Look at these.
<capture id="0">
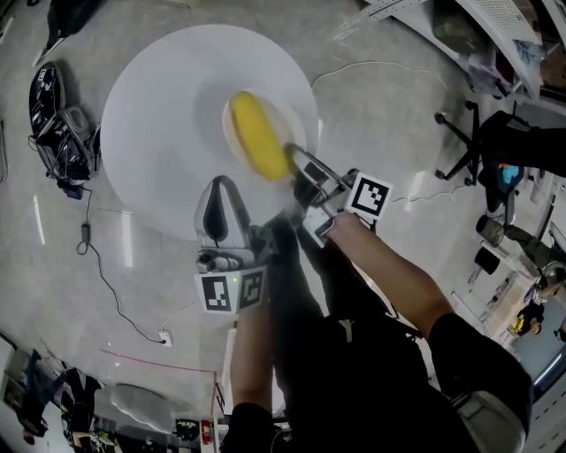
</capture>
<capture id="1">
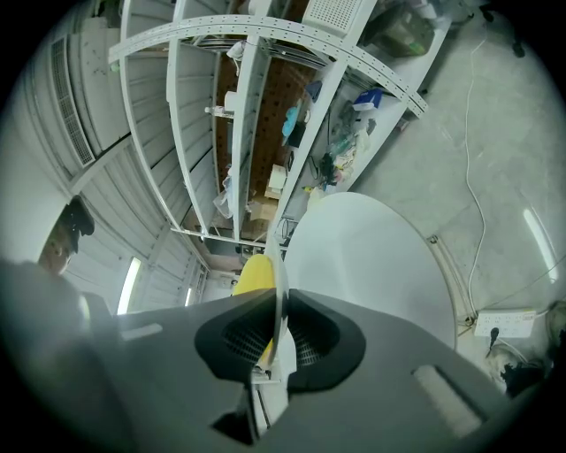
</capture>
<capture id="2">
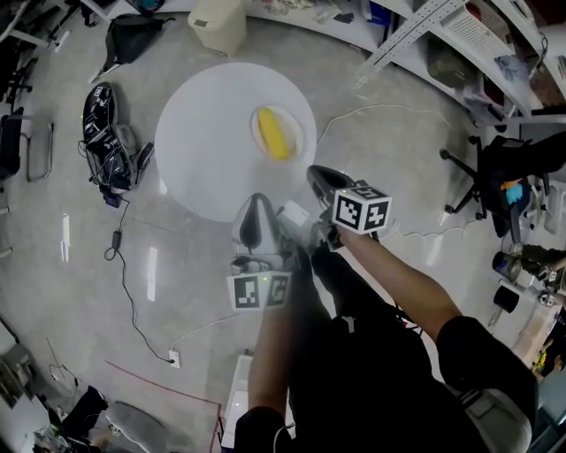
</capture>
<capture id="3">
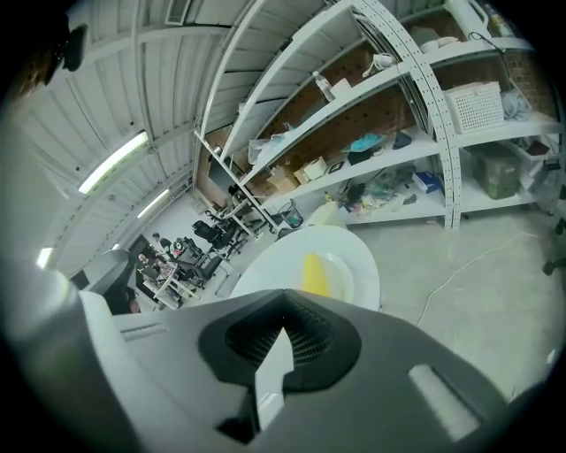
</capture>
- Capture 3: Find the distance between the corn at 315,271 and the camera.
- 0.27 m.
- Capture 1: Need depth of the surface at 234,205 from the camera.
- 1.15 m.
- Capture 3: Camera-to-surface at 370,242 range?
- 0.99 m.
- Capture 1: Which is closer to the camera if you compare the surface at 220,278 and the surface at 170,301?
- The surface at 170,301.
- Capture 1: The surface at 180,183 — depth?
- 1.35 m.
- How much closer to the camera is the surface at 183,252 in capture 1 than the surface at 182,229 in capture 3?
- 0.76 m.
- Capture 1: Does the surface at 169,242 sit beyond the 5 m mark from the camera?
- No.
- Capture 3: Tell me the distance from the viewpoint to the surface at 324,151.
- 1.36 m.
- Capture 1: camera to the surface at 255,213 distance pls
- 1.28 m.
